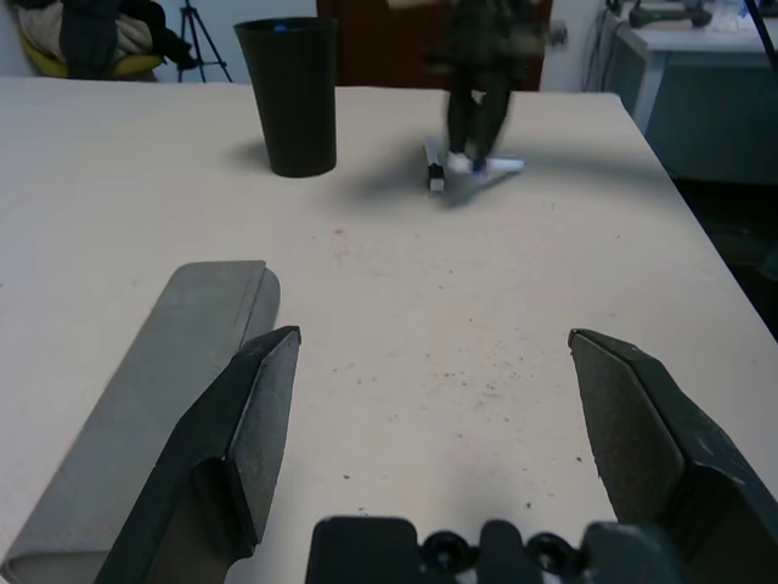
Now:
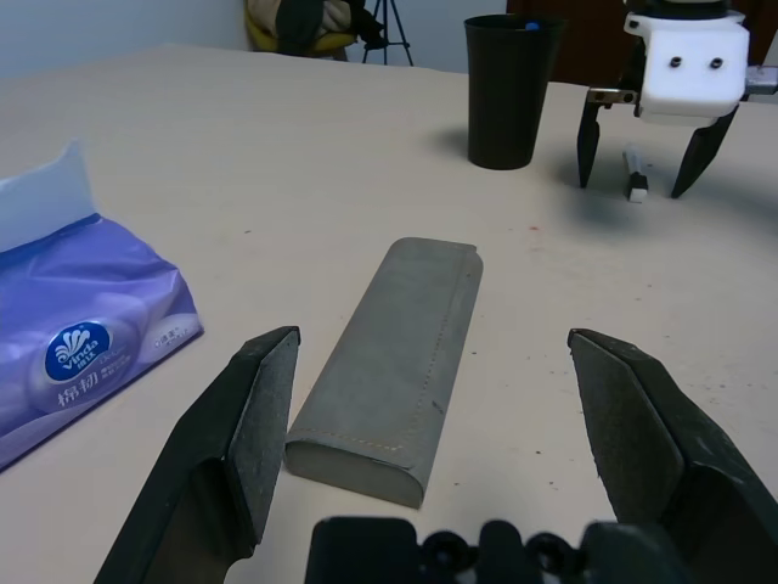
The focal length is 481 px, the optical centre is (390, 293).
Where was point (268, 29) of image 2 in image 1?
[52, 54]
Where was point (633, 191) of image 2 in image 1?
[432, 182]
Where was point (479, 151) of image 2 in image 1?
[281, 161]
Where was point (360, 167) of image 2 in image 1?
[150, 193]
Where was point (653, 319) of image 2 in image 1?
[456, 304]
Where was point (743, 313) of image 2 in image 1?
[535, 283]
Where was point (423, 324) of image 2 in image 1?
[202, 361]
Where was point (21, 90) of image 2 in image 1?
out of view
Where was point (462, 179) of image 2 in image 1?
[265, 192]
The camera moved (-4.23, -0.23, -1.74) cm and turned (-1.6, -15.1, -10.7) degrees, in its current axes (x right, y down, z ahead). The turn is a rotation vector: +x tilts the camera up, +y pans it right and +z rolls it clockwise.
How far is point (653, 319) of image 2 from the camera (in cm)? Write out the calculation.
Same point in image 1: (456, 304)
Lens distortion: small
Without the rotation = (456, 304) rotated by (1.6, 15.1, 10.7) degrees = (590, 316)
Disparity in x = 590 − 653 = -63 px
Pixels from centre = 590 − 390 = 200 px
Depth = (focal length × move right − pixels from centre × move ahead) ÷ disparity = (481 × (-4.23) − 200 × (-1.74)) ÷ (-63) = (-2034.63 − (-348)) ÷ (-63) = -1686.63 ÷ (-63) = 26.8 cm
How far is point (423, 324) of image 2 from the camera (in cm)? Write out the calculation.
Same point in image 1: (202, 361)
Lens distortion: small
Without the rotation = (202, 361) rotated by (1.6, 15.1, 10.7) degrees = (330, 321)
Disparity in x = 330 − 423 = -93 px
Pixels from centre = 330 − 390 = -60 px
Depth = (focal length × move right − pixels from centre × move ahead) ÷ disparity = (481 × (-4.23) − (-60) × (-1.74)) ÷ (-93) = (-2034.63 − 104.4) ÷ (-93) = -2139.03 ÷ (-93) = 23.0 cm
